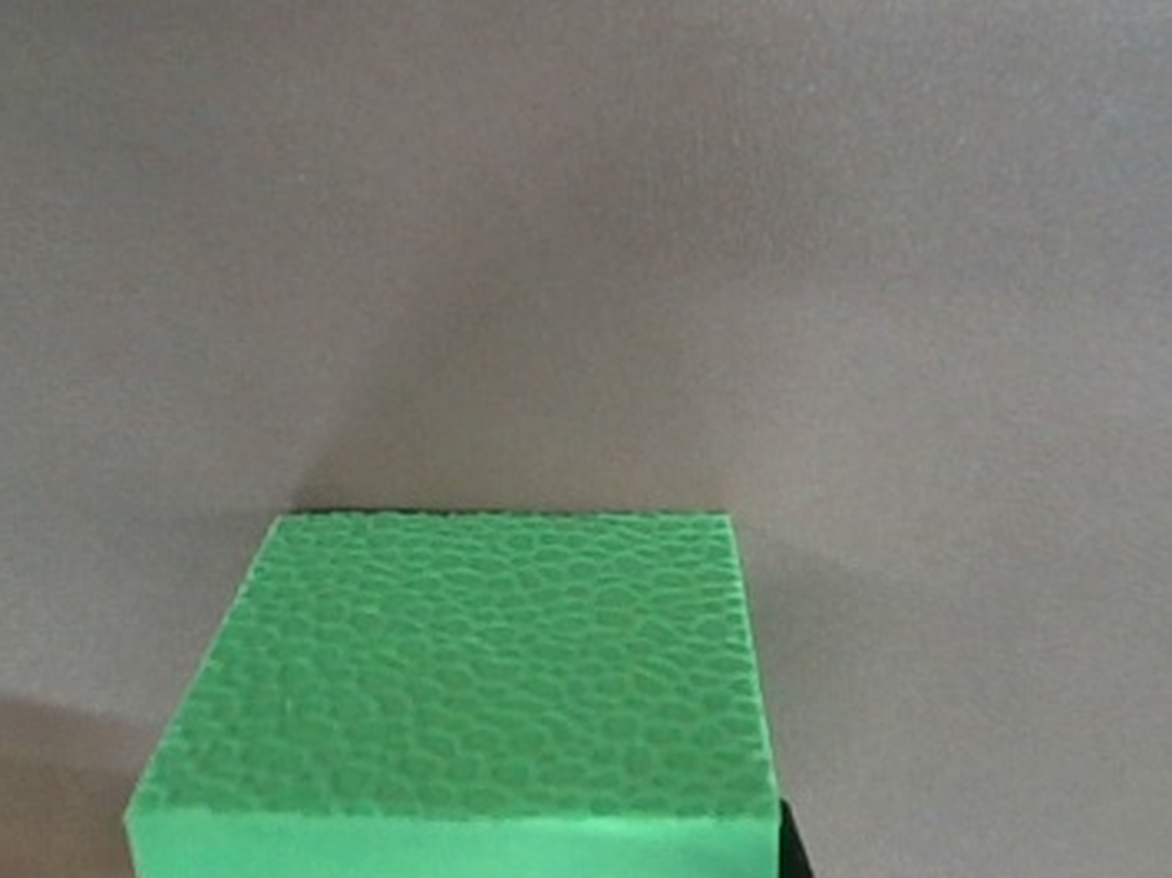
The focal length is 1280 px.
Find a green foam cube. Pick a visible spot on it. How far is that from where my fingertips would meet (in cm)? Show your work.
Where the fingertips would meet: pixel (492, 856), depth ≈ 16.4 cm
Green foam cube: pixel (453, 816), depth ≈ 11.1 cm
Ahead = object depth - fingertip depth = 11.1 - 16.4 = -5.3 cm
Right of the fingertips ≈ 0.0 cm
Down from the fingertips ≈ -2.3 cm
Distance = √(ahead² + right² + down²) = √((-5.3)² + 0.0² + (-2.3)²) = 5.8 cm
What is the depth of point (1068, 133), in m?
0.14
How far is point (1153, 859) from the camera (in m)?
0.18
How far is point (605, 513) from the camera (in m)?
0.17
